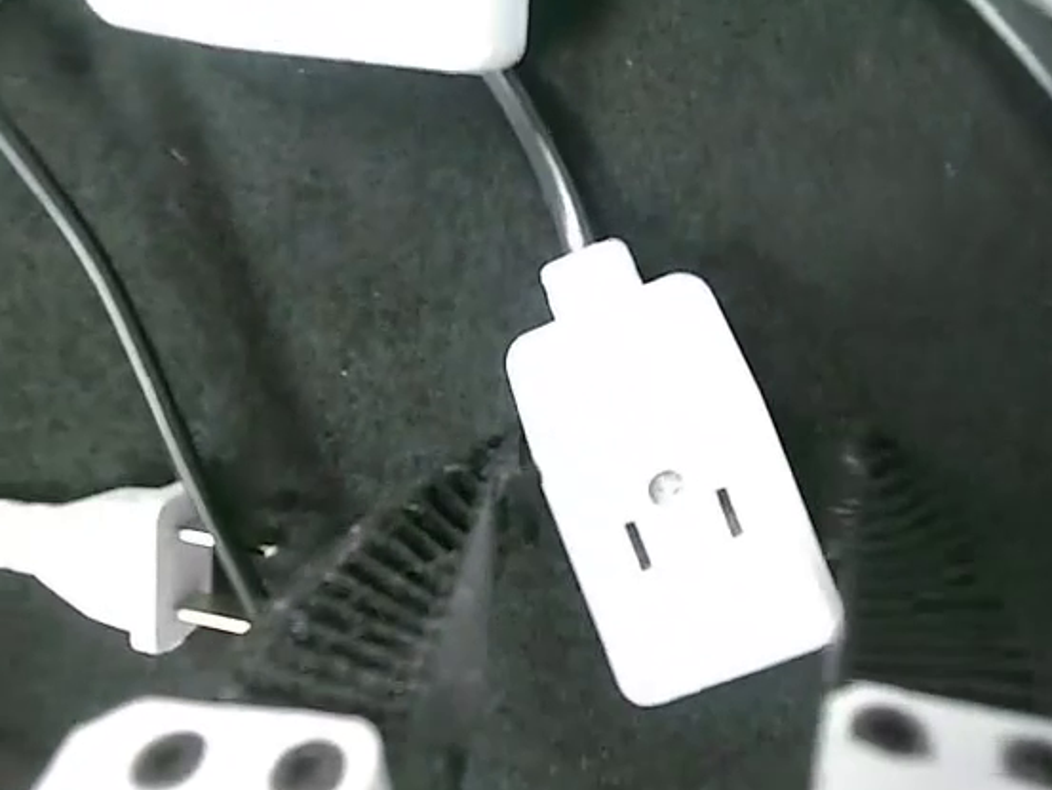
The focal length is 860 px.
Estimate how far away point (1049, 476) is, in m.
0.13
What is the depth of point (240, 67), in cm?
11.8
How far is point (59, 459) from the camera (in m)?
0.13
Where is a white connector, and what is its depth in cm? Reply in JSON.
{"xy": [107, 551], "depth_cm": 12.2}
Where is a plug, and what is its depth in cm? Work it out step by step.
Position in the image: (674, 499)
Edge pixels: (551, 506), (771, 421)
Size in the image = √((771 − 551)² + (506 − 421)²) = 236 px
Actual size ≈ 2.9 cm
Distance from the camera = focal length × actual size / size in the image = 860 × 2.9 / 236 = 10.6 cm
